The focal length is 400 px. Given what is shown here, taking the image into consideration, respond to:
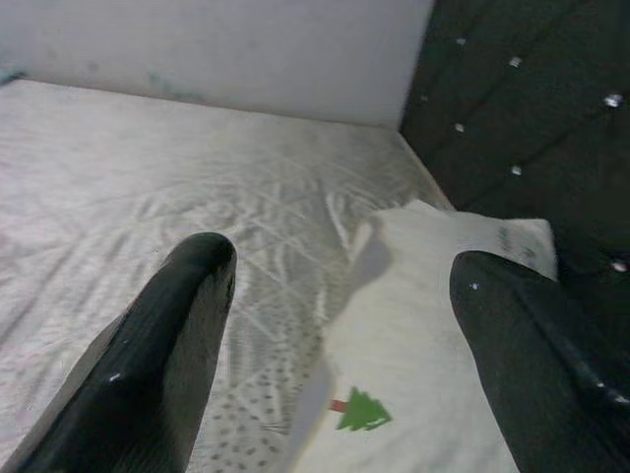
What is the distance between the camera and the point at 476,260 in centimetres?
9.6

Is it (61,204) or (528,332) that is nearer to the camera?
(528,332)

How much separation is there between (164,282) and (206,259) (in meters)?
0.01

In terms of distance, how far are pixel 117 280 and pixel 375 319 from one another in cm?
41.4

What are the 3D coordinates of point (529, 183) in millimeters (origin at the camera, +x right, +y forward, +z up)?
(396, 768, 97)

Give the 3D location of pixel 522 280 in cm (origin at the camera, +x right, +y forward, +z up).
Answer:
(4.0, 7.9, -0.9)

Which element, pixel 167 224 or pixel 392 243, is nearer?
pixel 392 243

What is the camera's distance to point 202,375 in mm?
82

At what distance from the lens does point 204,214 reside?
819mm

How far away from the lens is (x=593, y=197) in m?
0.63

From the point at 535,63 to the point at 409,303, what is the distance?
59.9 cm

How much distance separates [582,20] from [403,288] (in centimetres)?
57.6

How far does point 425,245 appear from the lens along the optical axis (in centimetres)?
56.7

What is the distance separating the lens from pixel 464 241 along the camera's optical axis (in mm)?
581

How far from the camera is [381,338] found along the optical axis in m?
0.43

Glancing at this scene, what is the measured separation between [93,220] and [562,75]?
0.88m

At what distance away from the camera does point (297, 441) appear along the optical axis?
385mm

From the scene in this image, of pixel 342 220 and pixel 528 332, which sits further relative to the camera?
pixel 342 220

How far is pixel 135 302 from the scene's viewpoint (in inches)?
2.84

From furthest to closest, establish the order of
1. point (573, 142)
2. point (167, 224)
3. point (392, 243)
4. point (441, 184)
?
point (441, 184), point (167, 224), point (573, 142), point (392, 243)

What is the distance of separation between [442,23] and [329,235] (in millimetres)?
763

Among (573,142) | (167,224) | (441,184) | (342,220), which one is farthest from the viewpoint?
(441,184)

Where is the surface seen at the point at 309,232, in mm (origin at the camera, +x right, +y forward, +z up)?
(-22, 832, 6)
